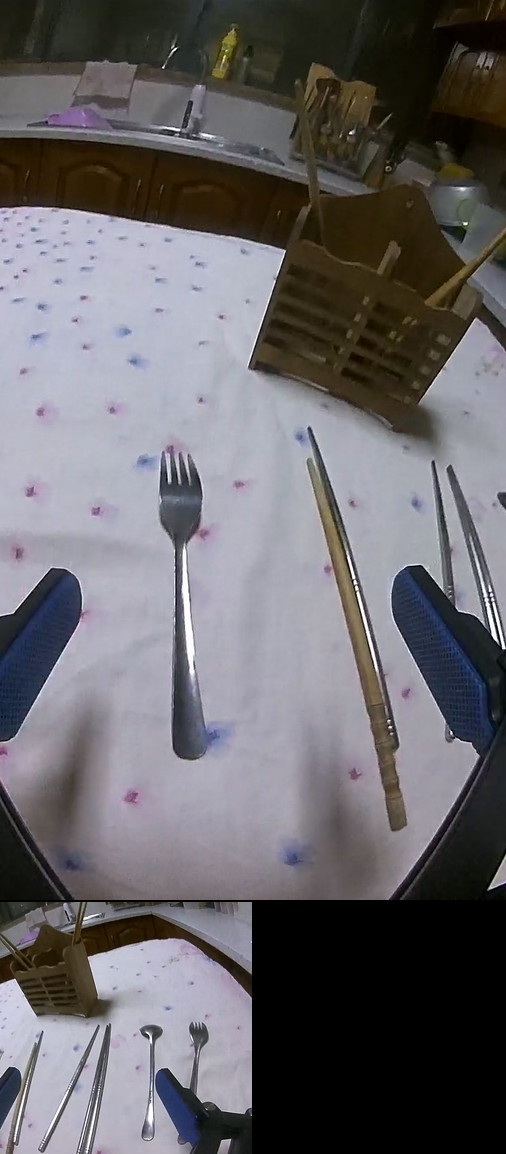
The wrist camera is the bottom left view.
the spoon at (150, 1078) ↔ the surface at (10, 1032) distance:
317 millimeters
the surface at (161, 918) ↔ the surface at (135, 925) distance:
297 millimeters
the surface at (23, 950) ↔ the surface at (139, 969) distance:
1175 millimeters
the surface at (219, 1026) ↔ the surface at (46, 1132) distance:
287 millimeters
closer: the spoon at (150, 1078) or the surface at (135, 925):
the spoon at (150, 1078)
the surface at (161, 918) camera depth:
892 millimeters
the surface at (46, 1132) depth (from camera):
176 millimeters
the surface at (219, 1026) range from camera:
262 millimeters
